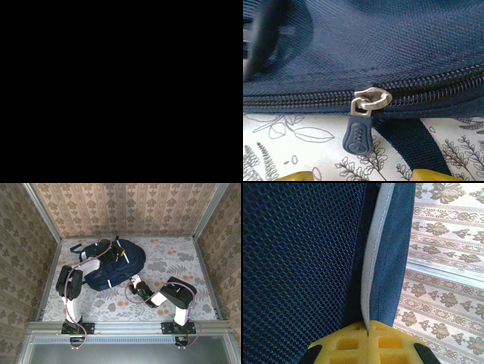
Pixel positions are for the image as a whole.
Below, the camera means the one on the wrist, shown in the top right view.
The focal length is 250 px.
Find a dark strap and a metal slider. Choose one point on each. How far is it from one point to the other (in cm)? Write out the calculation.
Dark strap: pixel (409, 145), depth: about 12.1 cm
Metal slider: pixel (370, 98), depth: about 9.2 cm
Difference in the image plane: about 3.1 cm
Depth difference = 12.1 - 9.2 = 2.9 cm
Straight-line distance = sqrt(difference in the image plane^2 + depth difference^2) = sqrt(3.1^2 + 2.9^2) = 4.2 cm
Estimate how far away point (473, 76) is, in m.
0.086
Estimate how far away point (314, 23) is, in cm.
8.9
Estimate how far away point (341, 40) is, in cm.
8.8
